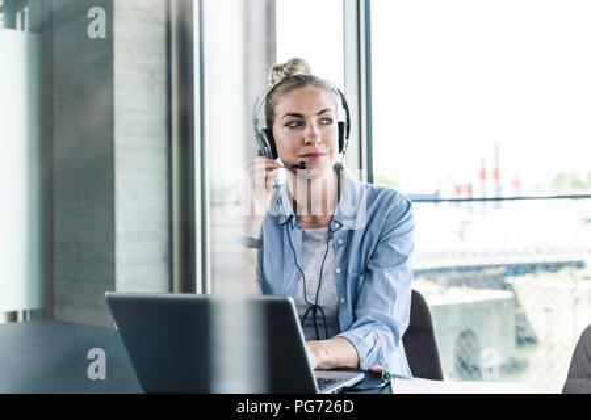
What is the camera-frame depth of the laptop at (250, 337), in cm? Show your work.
Opposite edges: (133, 371), (361, 373)
Actual span parallel to the image plane ~ 29.7 cm
Span in pixels = sqrt((361 - 133)**2 + (373 - 371)**2) = 228 px
Focal length ~ 600 px
Depth = focal length * actual span / span in pixels = 600 * 29.7 / 228 = 78.2 cm
